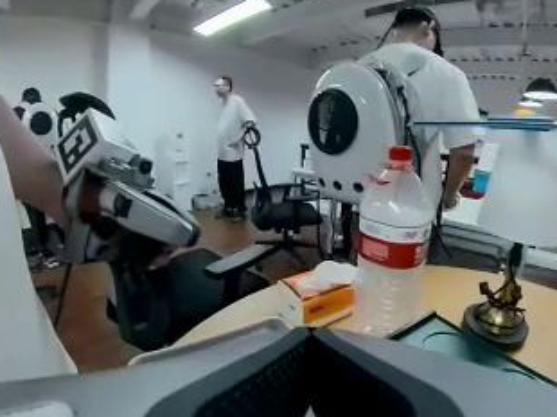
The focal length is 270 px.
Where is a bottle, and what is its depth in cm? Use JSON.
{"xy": [392, 223], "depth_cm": 33.0}
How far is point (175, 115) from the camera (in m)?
3.34
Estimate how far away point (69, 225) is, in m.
0.22
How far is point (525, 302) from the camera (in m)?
0.51
